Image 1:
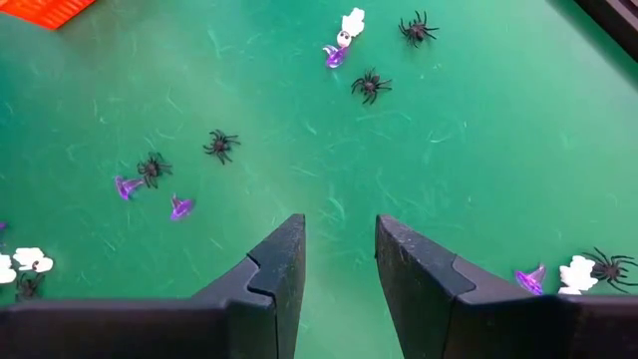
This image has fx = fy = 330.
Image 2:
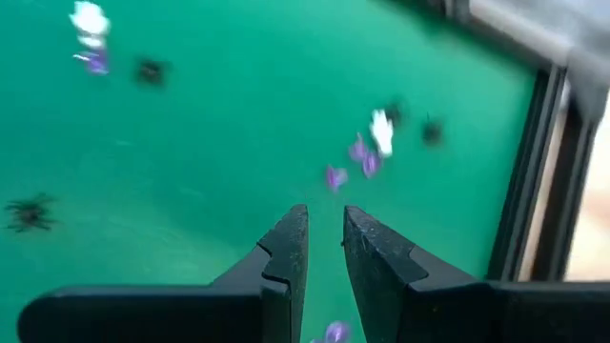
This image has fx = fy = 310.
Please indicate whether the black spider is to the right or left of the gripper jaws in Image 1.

right

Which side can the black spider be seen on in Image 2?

left

